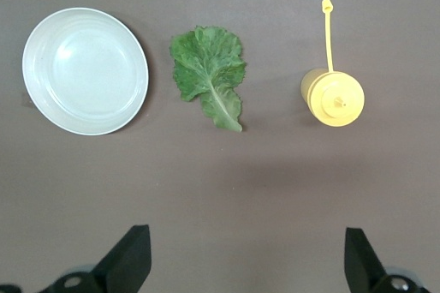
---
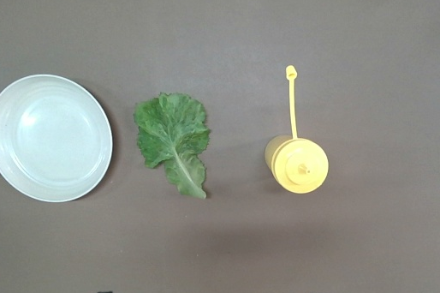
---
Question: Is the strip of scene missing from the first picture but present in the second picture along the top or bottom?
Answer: top

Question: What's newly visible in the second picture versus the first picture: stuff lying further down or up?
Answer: up

